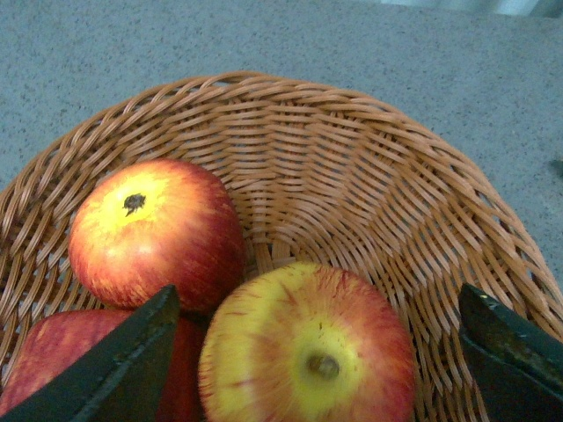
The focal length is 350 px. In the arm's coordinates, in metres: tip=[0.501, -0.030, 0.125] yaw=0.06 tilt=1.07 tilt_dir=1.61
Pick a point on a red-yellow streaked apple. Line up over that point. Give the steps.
Red-yellow streaked apple: at (308, 352)
Where the gripper would land: (302, 310)
Offset right in the picture: about 0.001 m
Offset up in the picture: about -0.014 m
Picture right, in the arm's axes = (cos(yaw), sin(yaw)) = (cos(0.06), sin(0.06)) = (0.998, 0.060)
Picture up, in the arm's axes = (-sin(yaw), cos(yaw)) = (-0.060, 0.998)
Move = offset right * picture right + offset up * picture up = 0.001 * (0.998, 0.060) + (-0.014) * (-0.060, 0.998) = (0.002, -0.014) m
New position = tip + move = (0.501, -0.030) + (0.002, -0.014) = (0.503, -0.044) m
Distance to move = sqrt(0.002^2 + (-0.014)^2) = 0.014 m
Lined up before the move (within 0.02 m)? 0.014 < 0.02, so yes
